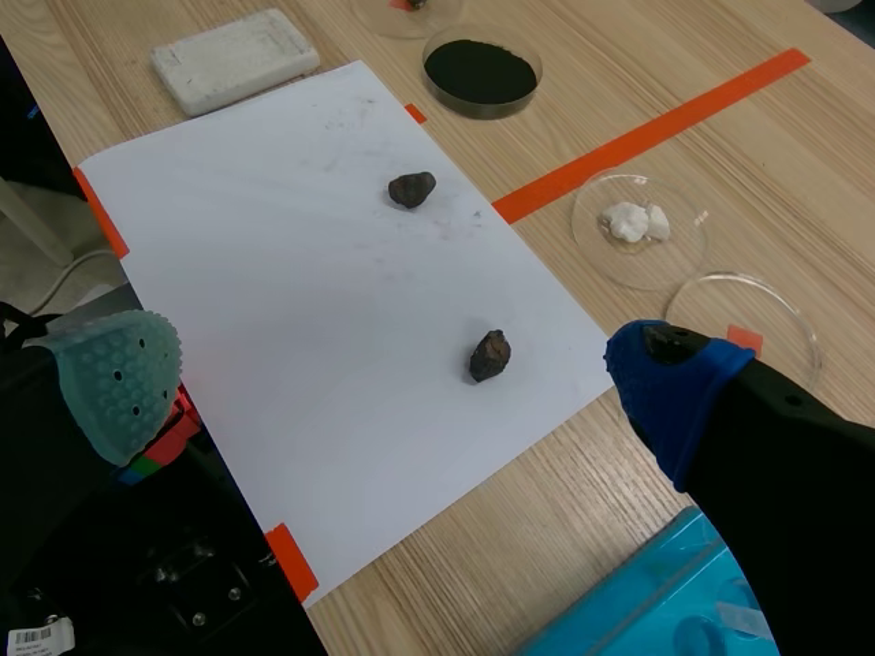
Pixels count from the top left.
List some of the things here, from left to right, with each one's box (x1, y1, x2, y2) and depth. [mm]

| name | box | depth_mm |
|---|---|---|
| white paper sheet | [81, 63, 610, 604] | 303 |
| white rectangular block | [152, 10, 320, 116] | 362 |
| dark brown rock | [388, 172, 436, 209] | 330 |
| clear glass petri dish | [422, 23, 543, 120] | 415 |
| dark green powder | [425, 40, 537, 104] | 392 |
| dark brown rock | [469, 329, 511, 383] | 282 |
| blue plastic container | [520, 507, 778, 656] | 244 |
| clear glass petri dish | [571, 172, 708, 291] | 334 |
| white chunk | [602, 202, 649, 243] | 332 |
| white chunk | [645, 204, 670, 241] | 336 |
| clear glass petri dish | [664, 272, 822, 391] | 325 |

